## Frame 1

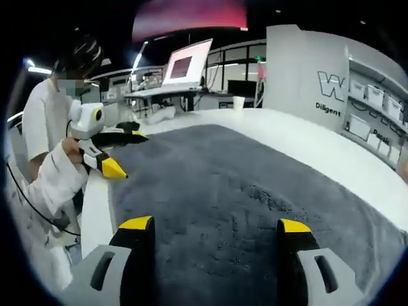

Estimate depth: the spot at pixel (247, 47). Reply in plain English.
The camera is 290.9 centimeters from the spot at pixel (247, 47).

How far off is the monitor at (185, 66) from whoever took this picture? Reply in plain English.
54.0 centimeters from the camera.

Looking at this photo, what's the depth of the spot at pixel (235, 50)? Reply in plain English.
324.8 centimeters from the camera.

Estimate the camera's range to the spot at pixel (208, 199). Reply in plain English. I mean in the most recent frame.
About 15.7 centimeters from the camera.

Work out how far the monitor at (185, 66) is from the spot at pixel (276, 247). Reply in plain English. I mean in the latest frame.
I'd say 72.4 centimeters.

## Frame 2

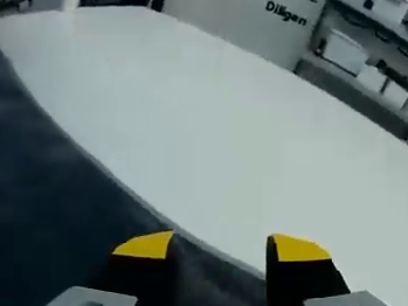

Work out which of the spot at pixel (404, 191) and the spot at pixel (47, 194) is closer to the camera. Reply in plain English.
the spot at pixel (47, 194)

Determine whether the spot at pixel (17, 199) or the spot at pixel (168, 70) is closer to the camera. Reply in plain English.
I'd say the spot at pixel (17, 199).

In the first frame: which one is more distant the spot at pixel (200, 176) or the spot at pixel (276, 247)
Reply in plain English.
The spot at pixel (200, 176) is deeper.

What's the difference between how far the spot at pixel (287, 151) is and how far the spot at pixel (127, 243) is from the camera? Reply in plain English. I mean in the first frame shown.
Roughly 23.0 centimeters farther from the camera.

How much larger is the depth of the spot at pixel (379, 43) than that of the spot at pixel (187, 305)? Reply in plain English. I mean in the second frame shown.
Roughly 163.2 centimeters.

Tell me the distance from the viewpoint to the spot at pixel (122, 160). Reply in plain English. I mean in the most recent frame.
Maybe 28.7 centimeters.

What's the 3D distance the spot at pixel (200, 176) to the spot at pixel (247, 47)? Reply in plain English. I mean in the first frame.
approx 445.9 centimeters

